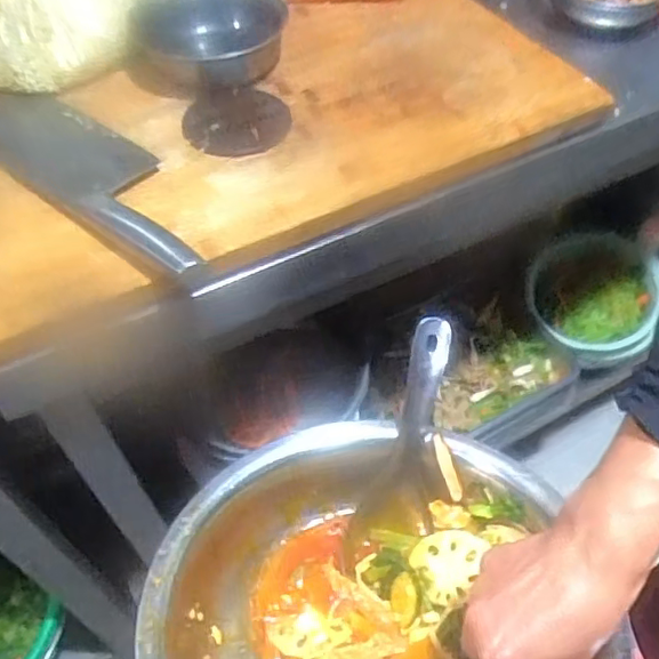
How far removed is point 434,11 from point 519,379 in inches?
22.61

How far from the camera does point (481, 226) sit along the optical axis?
0.640 m

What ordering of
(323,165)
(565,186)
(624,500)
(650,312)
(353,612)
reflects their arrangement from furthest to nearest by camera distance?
(650,312)
(565,186)
(323,165)
(353,612)
(624,500)

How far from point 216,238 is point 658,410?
1.068 ft

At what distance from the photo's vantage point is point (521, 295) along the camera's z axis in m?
1.224

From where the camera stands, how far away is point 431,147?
57.2cm

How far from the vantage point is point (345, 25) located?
2.333 ft

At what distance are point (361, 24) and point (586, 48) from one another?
0.232 metres

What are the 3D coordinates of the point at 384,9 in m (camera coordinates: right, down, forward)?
(0.059, -0.333, 0.720)

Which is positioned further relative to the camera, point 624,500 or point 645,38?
point 645,38

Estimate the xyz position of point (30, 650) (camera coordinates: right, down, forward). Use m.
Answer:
(-0.359, 0.387, 0.806)

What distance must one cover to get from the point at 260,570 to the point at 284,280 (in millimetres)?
225

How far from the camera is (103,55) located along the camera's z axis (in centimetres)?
61.7

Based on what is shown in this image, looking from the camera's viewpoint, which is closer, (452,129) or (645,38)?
(452,129)

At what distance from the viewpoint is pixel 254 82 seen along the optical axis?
62.4 centimetres

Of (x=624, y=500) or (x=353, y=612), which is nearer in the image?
(x=624, y=500)

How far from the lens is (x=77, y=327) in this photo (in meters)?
0.472

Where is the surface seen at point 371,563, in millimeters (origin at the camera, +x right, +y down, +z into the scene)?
(31, 170, 478)

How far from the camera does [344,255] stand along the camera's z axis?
1.853 ft

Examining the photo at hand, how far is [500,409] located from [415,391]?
0.587 m

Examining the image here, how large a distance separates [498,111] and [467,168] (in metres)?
0.081

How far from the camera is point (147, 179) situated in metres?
0.553

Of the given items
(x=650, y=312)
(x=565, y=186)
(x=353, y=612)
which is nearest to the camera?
(x=353, y=612)
